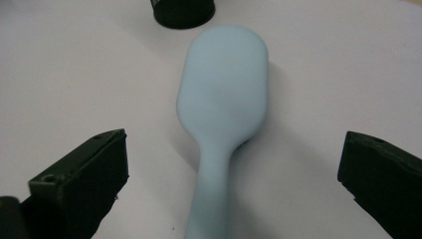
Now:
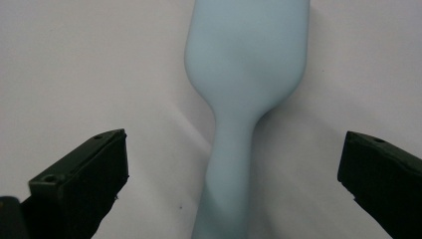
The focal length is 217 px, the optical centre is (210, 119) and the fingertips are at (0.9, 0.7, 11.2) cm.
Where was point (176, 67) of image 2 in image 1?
[169, 113]
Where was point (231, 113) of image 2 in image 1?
[212, 145]
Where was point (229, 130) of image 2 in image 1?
[211, 159]
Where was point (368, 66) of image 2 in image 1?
[322, 106]
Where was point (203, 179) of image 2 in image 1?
[191, 202]
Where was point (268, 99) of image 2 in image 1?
[241, 130]
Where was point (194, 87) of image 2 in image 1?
[182, 125]
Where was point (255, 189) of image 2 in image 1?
[236, 210]
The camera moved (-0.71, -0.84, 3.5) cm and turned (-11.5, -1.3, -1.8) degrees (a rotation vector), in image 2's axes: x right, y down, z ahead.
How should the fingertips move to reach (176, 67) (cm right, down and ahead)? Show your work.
Same point in image 1: (169, 113)
Lens distortion: small
Without the rotation = (169, 113) rotated by (11.5, 1.3, 1.8) degrees = (174, 67)
Parallax in x = 174 − 176 = -2 px, too small to triangulate
Depth ≈ 16.5 cm
Right of the camera = (x − centre x) × depth / focal length = (176 − 210) × 16.5 / 217 = -2.6 cm
Down from the camera = (y − centre y) × depth / focal length = (67 − 119) × 16.5 / 217 = -4.0 cm
From the fingertips = (right, down, depth) − fingertips = (-2.6, -4.0, 16.5) − (0.9, 0.7, 11.2) = (-3.5, -4.7, 5.3) cm
Would closing now pinch that exact spot? no
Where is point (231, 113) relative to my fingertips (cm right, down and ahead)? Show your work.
Same point in image 1: (212, 145)
Lens distortion: small
Without the rotation = (212, 145) rotated by (11.5, 1.3, 1.8) degrees = (217, 101)
Parallax in x = 217 − 231 = -14 px
Pixels from centre = 217 − 210 = 7 px
Depth = (focal length × move right − pixels from centre × move ahead) / parallax = (217 × (-0.71) − 7 × 3.5) / (-14) = (-154.07 − 24.5) / (-14) = -178.57 / (-14) = 12.8 cm
Right of the camera = (x − centre x) × depth / focal length = (231 − 210) × 12.8 / 217 = 1.2 cm
Down from the camera = (y − centre y) × depth / focal length = (113 − 119) × 12.8 / 217 = -0.4 cm
From the fingertips = (right, down, depth) − fingertips = (1.2, -0.4, 12.8) − (0.9, 0.7, 11.2) = (0.3, -1.1, 1.6) cm
Would closing now pinch that exact spot? no
